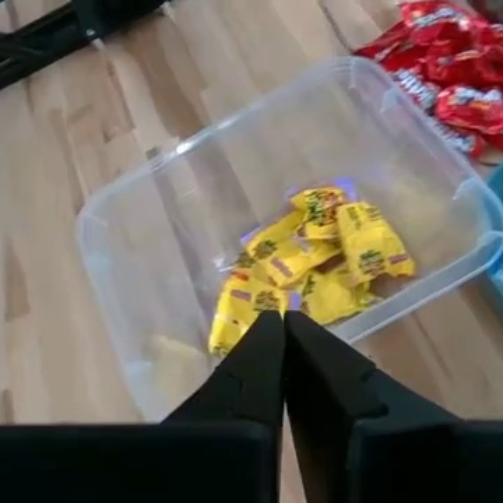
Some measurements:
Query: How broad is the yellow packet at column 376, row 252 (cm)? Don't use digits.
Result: five centimetres
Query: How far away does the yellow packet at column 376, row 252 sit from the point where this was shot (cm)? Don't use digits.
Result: thirty-nine centimetres
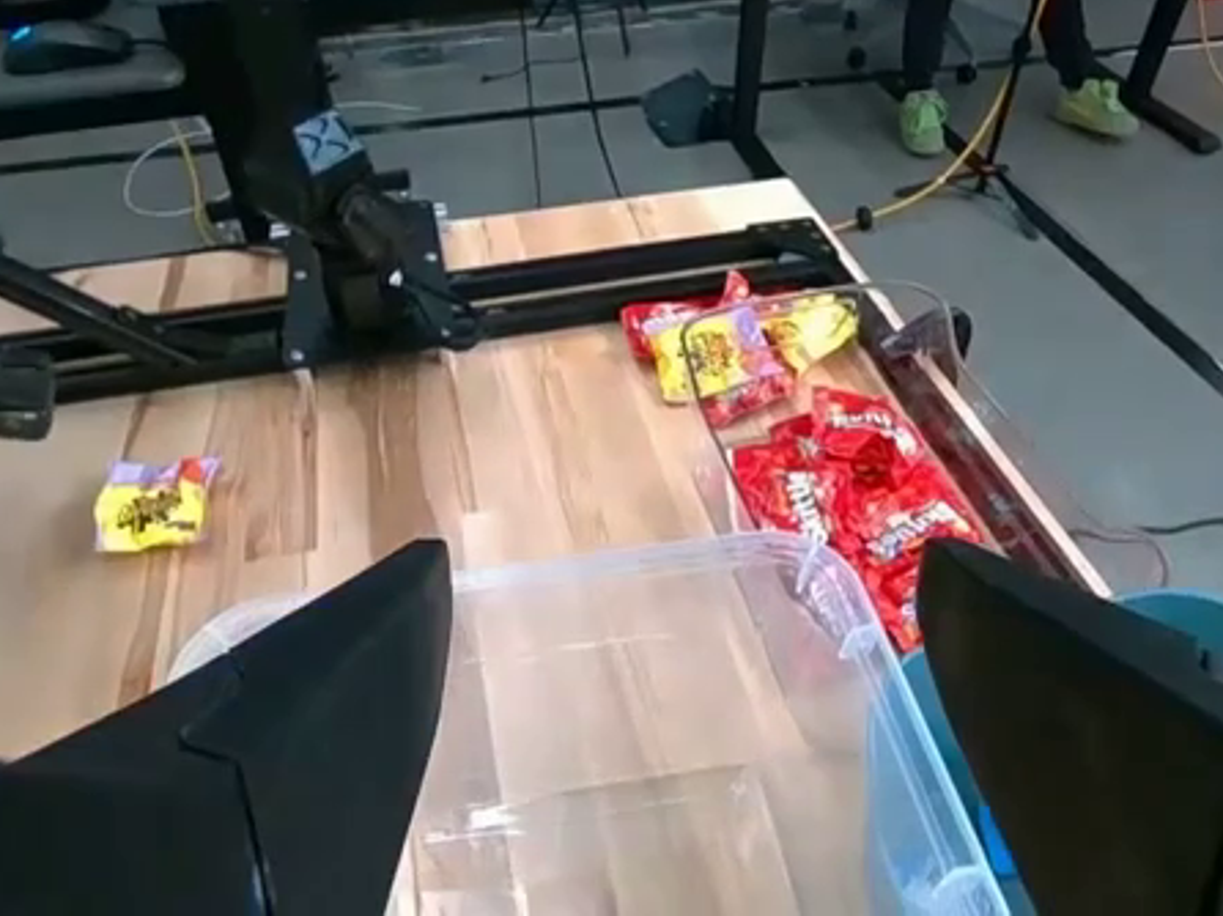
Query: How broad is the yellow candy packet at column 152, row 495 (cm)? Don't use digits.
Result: seven centimetres
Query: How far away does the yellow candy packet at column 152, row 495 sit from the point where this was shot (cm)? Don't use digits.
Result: fifty-five centimetres
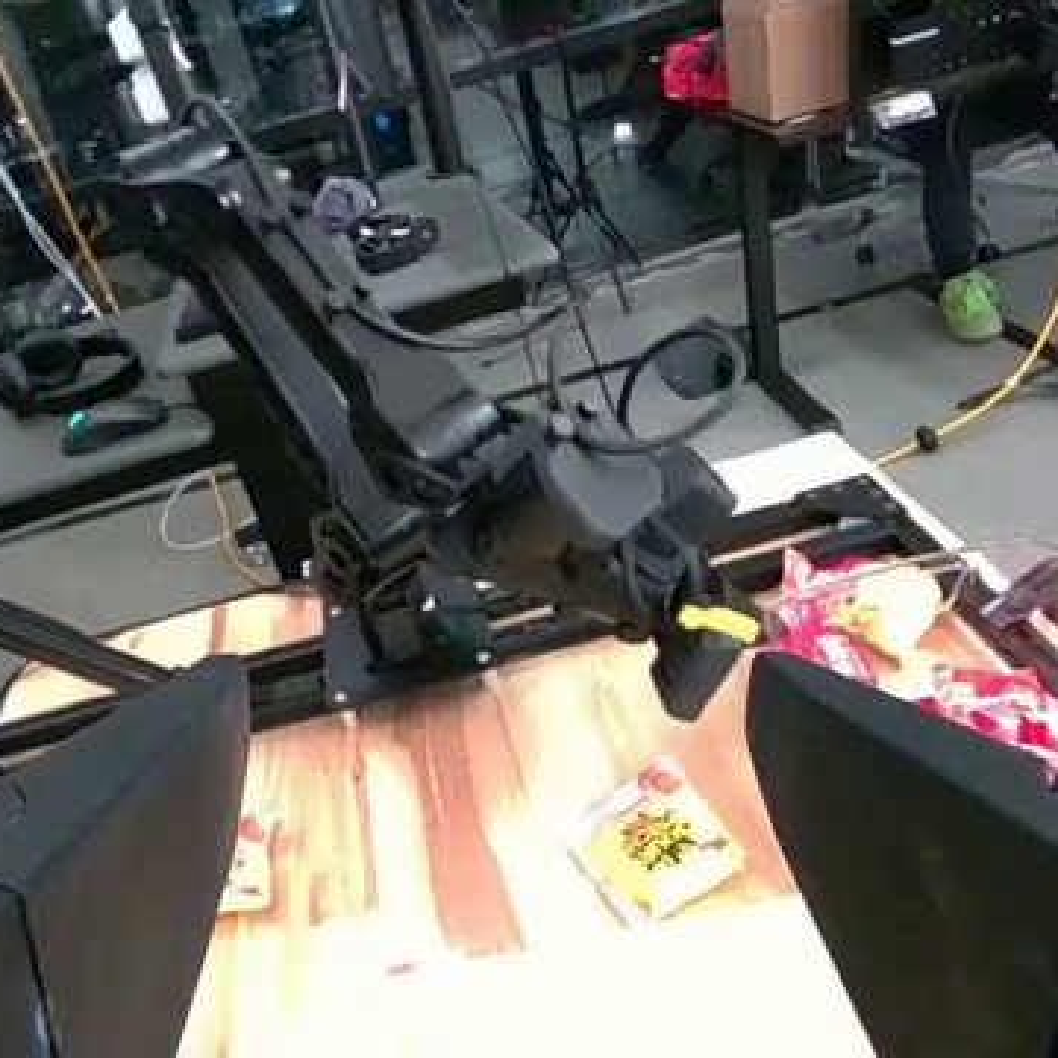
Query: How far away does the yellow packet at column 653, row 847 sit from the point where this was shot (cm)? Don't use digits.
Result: fifty-four centimetres
